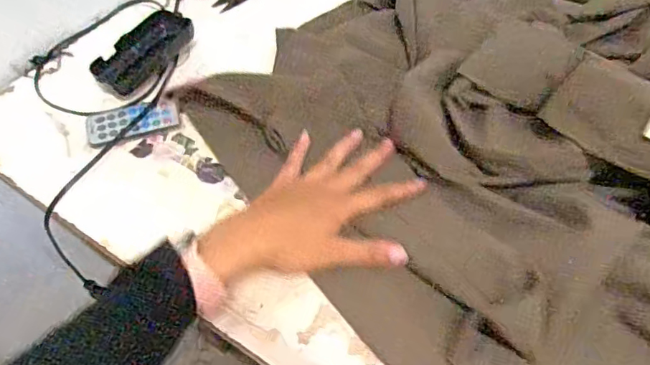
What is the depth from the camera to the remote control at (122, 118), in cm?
47.5
